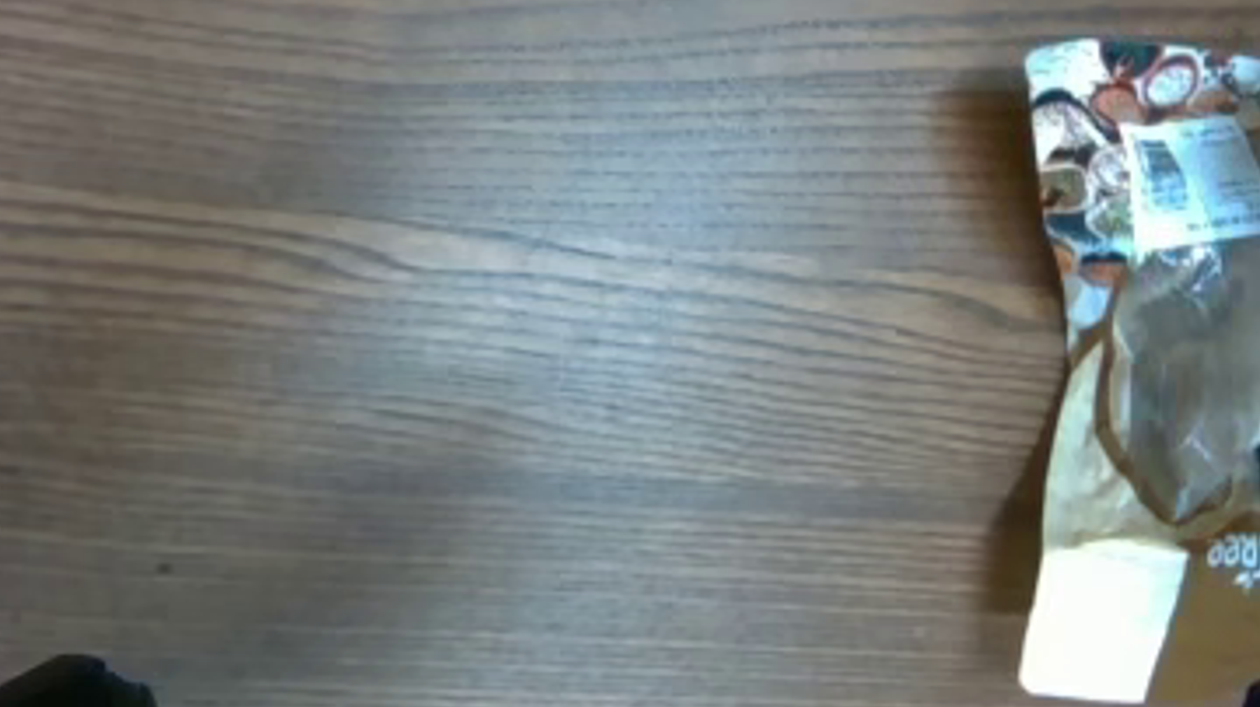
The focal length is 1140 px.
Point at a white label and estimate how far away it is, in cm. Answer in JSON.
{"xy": [1198, 180], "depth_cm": 36.5}
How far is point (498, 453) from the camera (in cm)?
34.3
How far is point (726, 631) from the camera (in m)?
0.361
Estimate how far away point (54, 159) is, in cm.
31.3
